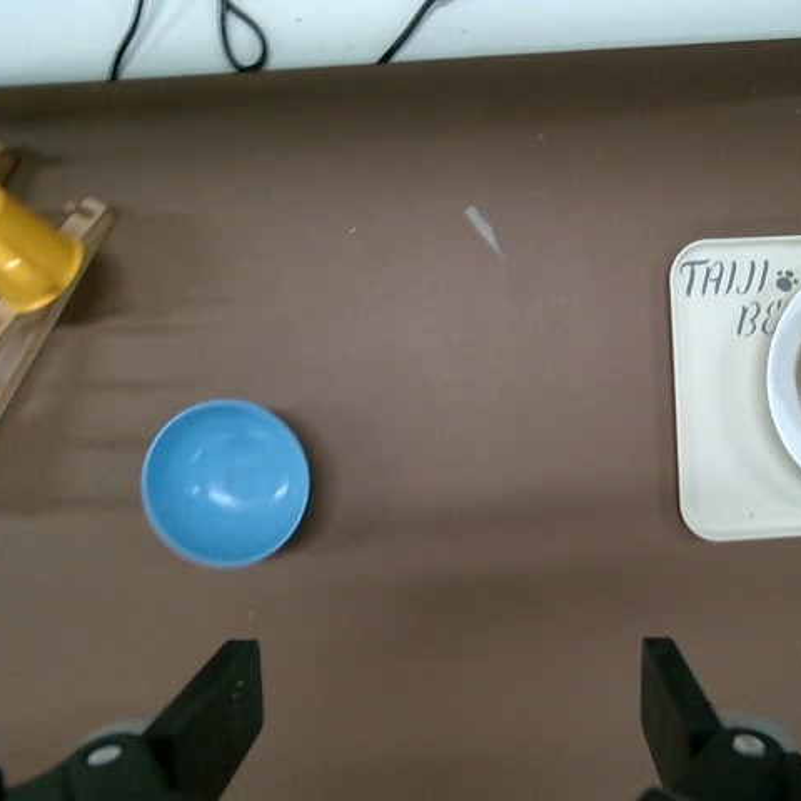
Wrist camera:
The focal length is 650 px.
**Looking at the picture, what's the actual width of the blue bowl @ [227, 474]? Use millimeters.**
136

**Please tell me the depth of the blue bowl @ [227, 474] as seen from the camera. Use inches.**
22.1

